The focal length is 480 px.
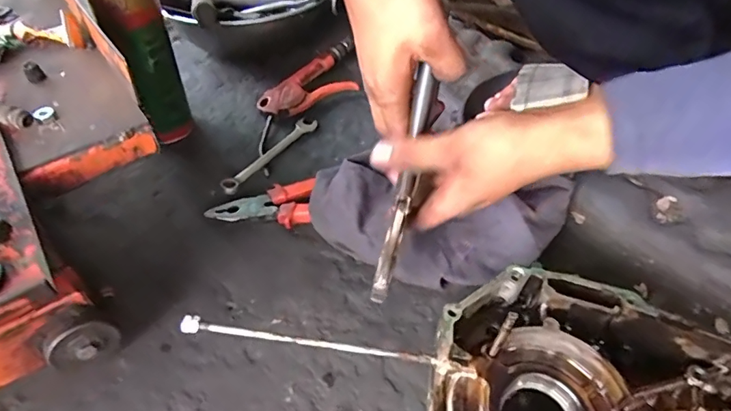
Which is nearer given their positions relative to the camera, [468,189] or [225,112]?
[468,189]

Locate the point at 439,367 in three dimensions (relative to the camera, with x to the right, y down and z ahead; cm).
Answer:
(5.0, 11.1, 33.2)

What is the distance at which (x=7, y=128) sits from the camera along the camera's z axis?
32.7 cm

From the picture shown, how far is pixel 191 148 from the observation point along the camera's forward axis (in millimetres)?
564

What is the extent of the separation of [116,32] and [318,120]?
0.241m

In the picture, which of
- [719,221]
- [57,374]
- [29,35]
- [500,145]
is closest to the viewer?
[500,145]

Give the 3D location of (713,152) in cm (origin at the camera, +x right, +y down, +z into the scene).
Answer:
(20.1, -3.1, 28.4)

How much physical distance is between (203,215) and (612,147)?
1.206ft

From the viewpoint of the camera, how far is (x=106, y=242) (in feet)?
1.573

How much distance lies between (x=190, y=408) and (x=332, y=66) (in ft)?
1.536

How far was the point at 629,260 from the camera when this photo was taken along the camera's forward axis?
453mm

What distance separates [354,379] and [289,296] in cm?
9.6

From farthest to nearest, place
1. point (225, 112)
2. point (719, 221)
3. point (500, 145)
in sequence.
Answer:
point (225, 112) > point (719, 221) > point (500, 145)

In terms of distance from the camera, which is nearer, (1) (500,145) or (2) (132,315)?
(1) (500,145)

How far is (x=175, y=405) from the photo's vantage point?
1.199 ft

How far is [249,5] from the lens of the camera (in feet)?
2.281

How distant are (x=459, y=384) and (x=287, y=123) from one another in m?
0.382

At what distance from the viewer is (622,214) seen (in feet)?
1.548

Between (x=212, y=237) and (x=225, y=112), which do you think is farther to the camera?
(x=225, y=112)

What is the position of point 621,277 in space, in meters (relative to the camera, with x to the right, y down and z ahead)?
(0.233, 0.065, 0.447)

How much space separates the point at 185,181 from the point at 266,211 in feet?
0.392

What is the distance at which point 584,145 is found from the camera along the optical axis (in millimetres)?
306

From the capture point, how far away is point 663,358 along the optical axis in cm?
37.0
